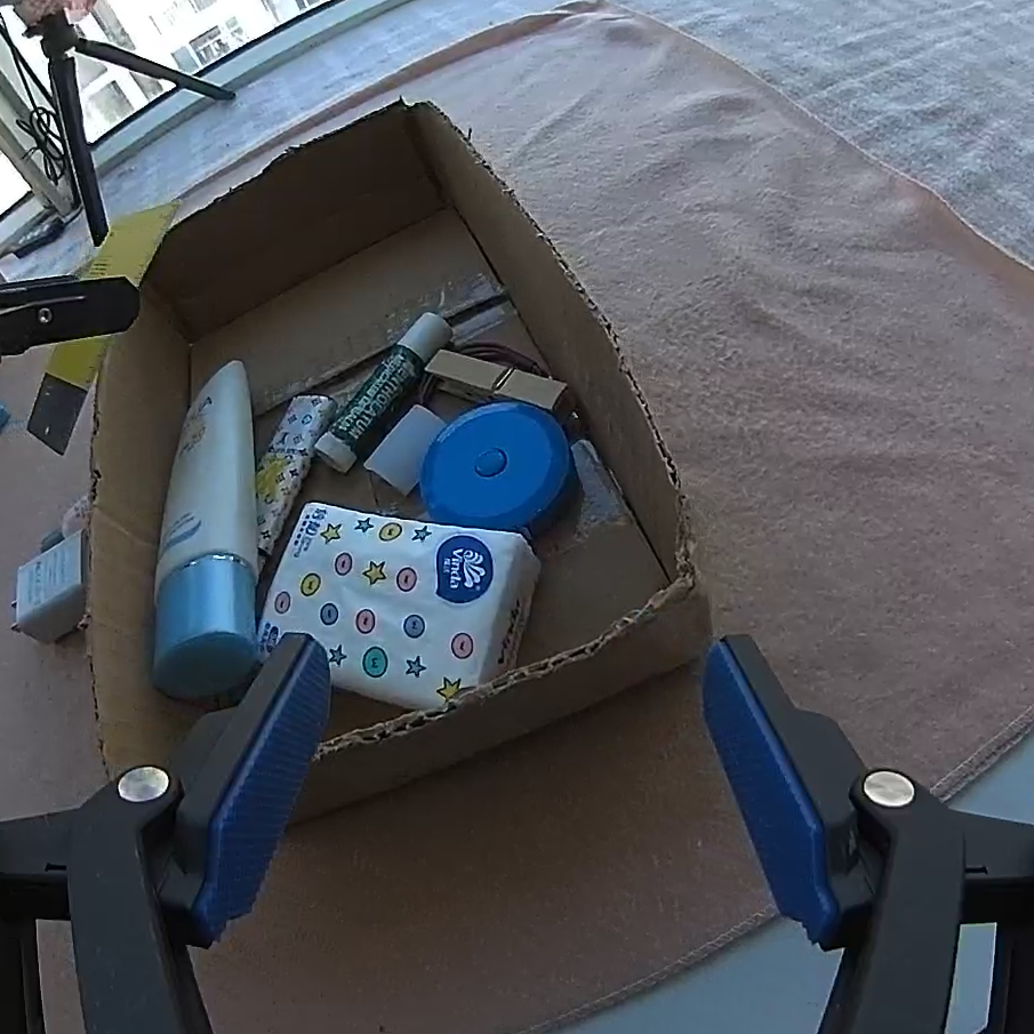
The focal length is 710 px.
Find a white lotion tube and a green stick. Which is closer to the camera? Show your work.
White lotion tube: pixel (208, 517), depth ≈ 20.8 cm
Green stick: pixel (385, 391), depth ≈ 25.9 cm
Compare the depths: 20.8 < 25.9
Closer to the camera: white lotion tube
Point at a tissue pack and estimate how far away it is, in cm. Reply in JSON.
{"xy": [402, 596], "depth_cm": 18.8}
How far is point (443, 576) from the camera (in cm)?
18.8
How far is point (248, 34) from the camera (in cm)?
56.3
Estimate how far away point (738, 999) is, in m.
0.139
